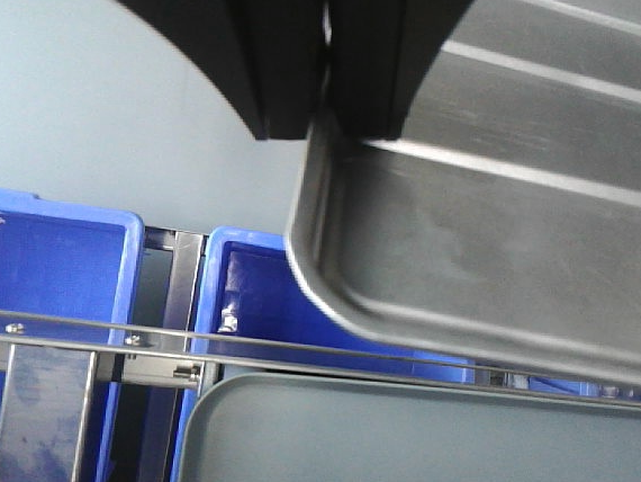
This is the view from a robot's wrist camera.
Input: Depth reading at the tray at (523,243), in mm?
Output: 133
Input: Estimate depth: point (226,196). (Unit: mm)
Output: 1042
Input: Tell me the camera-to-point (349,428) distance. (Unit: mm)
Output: 282
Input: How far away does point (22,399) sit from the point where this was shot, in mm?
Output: 262
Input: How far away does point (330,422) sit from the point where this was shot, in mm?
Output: 281
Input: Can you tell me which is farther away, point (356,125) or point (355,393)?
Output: point (355,393)
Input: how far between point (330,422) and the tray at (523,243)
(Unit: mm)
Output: 180
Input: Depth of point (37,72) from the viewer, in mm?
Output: 996
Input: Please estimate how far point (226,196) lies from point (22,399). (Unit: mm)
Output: 797
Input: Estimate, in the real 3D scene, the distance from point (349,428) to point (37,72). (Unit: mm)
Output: 959
